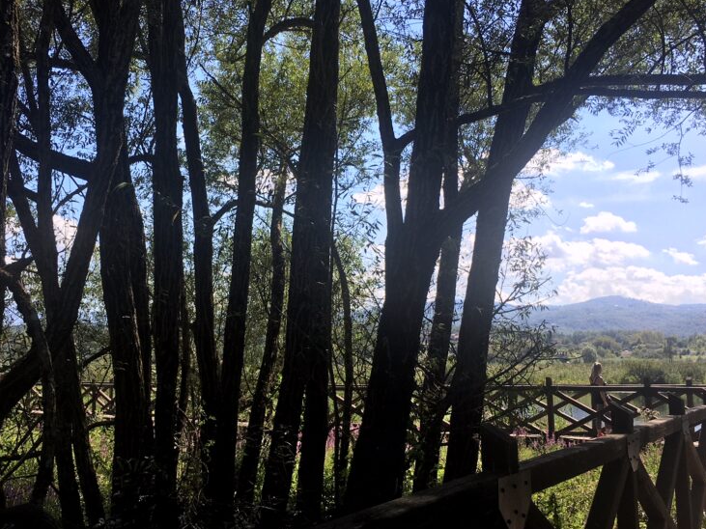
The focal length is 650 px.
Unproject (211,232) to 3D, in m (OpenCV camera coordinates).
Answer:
(-0.97, -0.22, 4.42)

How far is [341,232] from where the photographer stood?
4433mm

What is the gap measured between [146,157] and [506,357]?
9.44ft

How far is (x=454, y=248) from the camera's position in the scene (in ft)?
15.5

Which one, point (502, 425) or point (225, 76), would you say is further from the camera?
point (225, 76)

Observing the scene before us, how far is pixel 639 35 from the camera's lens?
16.2 feet

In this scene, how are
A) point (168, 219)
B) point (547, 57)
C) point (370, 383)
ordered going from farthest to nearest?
point (547, 57) > point (168, 219) > point (370, 383)

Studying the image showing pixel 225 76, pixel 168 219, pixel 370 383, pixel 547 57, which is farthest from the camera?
pixel 225 76

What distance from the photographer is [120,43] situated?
11.3 feet

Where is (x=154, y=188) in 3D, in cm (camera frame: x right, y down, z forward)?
(-131, -50, 422)

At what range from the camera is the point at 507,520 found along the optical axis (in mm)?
2134

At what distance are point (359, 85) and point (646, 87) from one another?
3313mm

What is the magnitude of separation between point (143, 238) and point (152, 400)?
3.98ft

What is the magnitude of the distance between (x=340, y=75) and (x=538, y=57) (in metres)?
2.09

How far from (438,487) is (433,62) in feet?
7.80

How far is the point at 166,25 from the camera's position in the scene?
166 inches

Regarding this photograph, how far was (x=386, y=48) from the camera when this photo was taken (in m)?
6.76

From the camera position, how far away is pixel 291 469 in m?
4.15

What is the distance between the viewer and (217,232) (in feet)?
15.3

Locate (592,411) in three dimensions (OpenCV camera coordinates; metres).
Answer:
(4.59, 2.84, 12.90)

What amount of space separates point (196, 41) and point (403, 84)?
2520 mm

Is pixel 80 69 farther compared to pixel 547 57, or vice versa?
pixel 547 57
